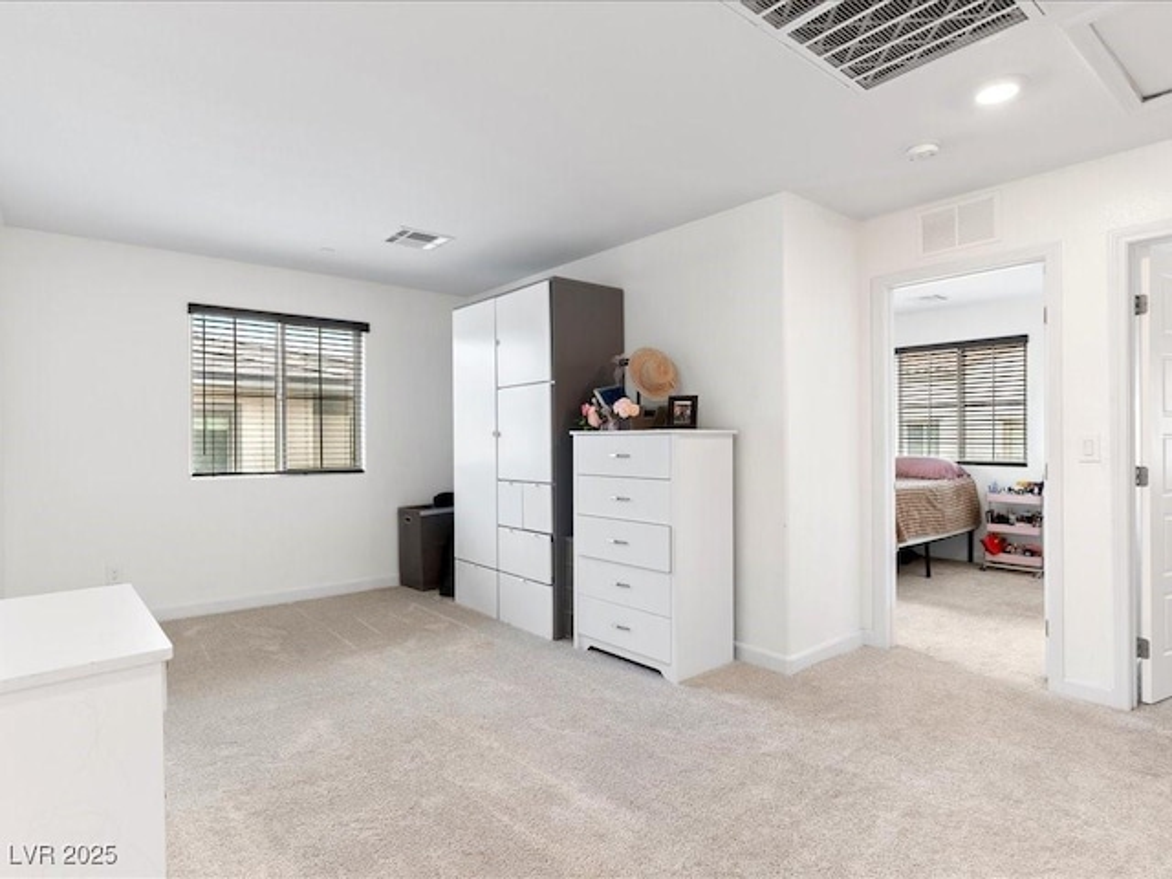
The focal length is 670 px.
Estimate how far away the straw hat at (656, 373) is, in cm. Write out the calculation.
Edge pixels: (652, 347), (652, 400)
Real span ≈ 30.3 cm
Apparent span = 400 − 347 = 53 px
Depth = focal length × real span ÷ apparent span = 670 × 30.3 ÷ 53 = 383.0 cm
